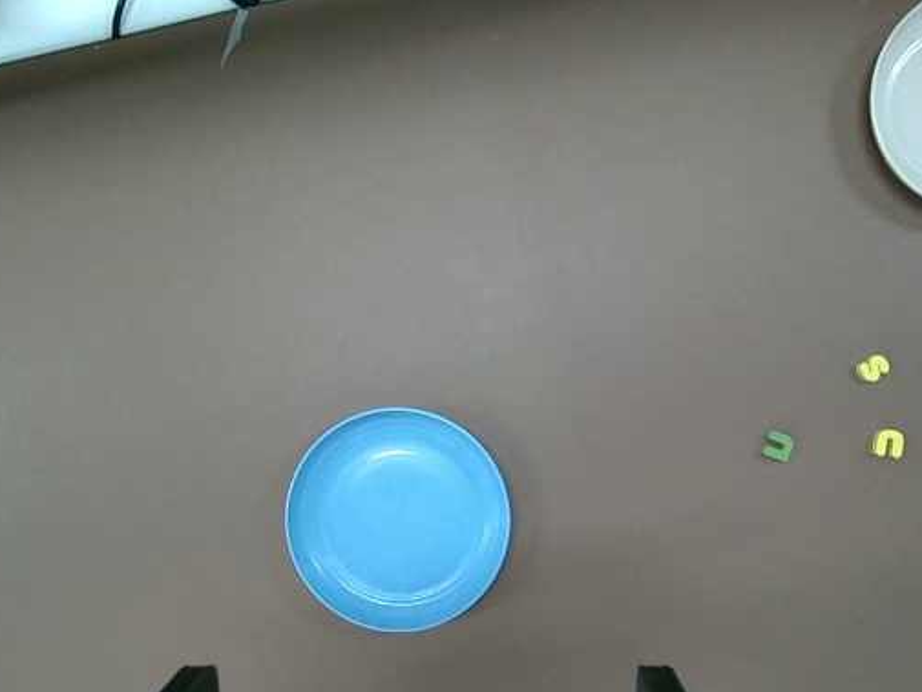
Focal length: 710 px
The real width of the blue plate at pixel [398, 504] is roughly 20 cm.
